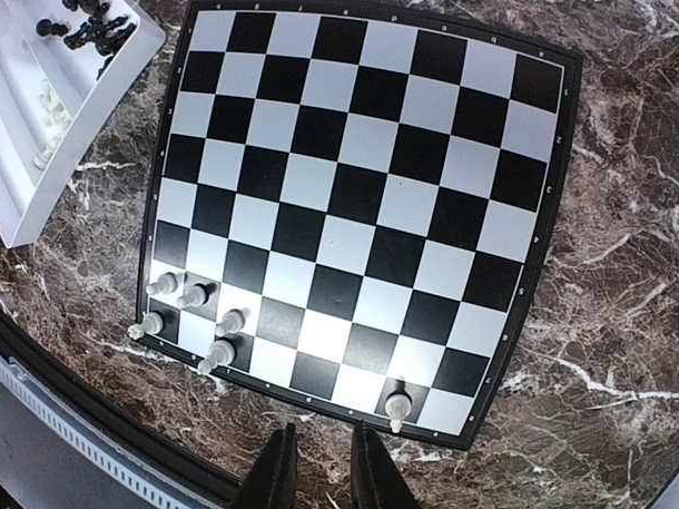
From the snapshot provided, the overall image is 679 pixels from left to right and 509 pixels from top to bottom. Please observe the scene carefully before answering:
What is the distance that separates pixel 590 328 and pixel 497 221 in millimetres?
111

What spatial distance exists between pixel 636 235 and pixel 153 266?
356 mm

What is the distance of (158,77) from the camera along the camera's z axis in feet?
0.853

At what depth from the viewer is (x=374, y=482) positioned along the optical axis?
68 millimetres

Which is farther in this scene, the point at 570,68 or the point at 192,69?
the point at 192,69

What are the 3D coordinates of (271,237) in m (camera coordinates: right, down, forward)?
(-0.044, -0.011, 0.245)

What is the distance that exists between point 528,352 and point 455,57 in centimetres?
20.1

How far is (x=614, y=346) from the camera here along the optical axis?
22.6 centimetres

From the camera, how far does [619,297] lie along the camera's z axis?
0.725 ft

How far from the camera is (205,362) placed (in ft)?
0.787

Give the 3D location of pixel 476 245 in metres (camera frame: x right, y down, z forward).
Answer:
(0.083, -0.005, 0.221)

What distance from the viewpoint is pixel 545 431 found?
0.246m

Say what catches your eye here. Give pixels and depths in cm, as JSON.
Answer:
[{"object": "board", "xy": [355, 194], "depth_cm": 23.0}]

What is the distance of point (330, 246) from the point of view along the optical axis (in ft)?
0.781

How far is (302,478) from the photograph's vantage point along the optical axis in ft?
0.965

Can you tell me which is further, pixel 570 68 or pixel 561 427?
pixel 561 427

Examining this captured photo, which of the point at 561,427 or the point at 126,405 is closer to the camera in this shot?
the point at 561,427

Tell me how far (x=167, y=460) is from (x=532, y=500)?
1.152ft
